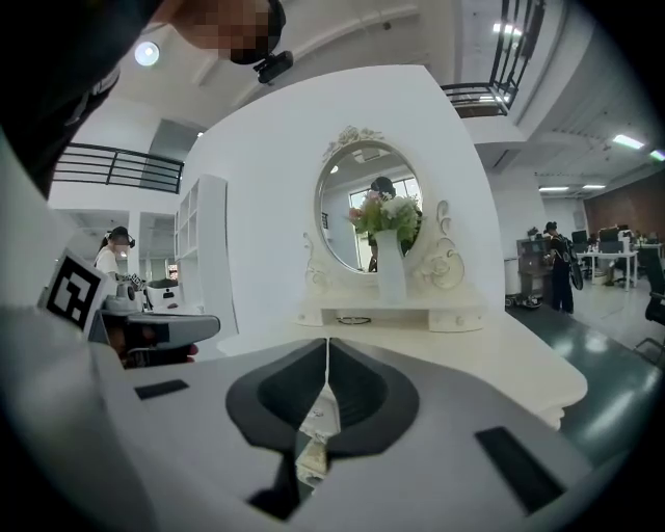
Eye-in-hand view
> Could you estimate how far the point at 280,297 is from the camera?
0.857 metres
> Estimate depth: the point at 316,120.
0.681 metres
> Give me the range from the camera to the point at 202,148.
1.698 metres
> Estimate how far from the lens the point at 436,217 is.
0.470 metres
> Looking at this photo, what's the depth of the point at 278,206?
0.825 metres
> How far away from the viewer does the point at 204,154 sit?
1.590 metres
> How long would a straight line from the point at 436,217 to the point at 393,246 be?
0.196 metres
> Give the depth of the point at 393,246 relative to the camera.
0.481 metres
